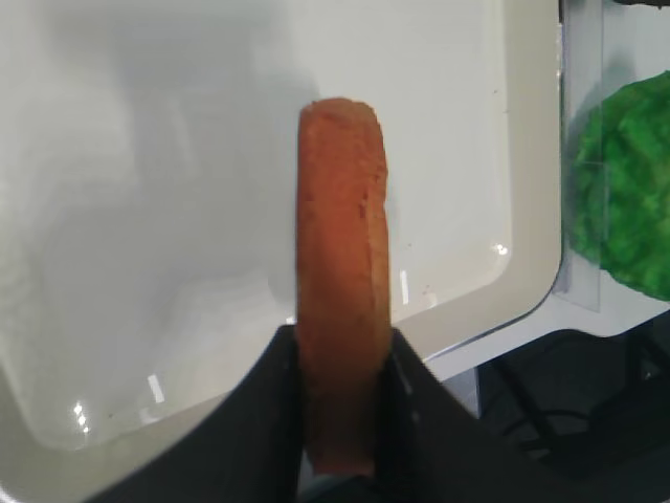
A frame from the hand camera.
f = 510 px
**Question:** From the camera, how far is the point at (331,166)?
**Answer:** about 9.5 cm

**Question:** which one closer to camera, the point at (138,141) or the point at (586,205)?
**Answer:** the point at (138,141)

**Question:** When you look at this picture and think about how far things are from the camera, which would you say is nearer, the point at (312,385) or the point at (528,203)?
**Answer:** the point at (312,385)

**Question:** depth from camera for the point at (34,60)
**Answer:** about 16.7 cm

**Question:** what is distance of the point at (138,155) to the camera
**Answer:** about 18.6 cm

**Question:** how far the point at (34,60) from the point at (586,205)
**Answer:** about 24.8 cm

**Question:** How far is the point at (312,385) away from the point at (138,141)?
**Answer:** about 12.7 cm

